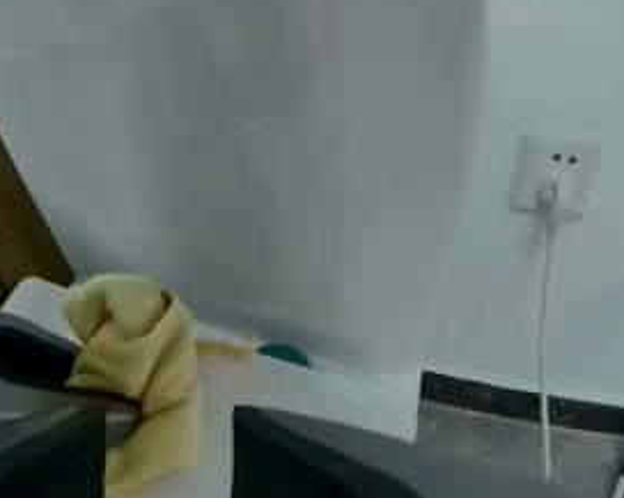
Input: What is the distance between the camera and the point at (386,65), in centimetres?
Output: Approx. 14 centimetres.
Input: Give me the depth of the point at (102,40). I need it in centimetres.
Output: Approx. 14 centimetres.
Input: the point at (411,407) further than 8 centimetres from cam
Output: Yes.
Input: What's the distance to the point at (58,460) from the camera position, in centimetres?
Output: Approx. 6 centimetres.
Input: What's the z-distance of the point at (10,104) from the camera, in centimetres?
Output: Approx. 18 centimetres.
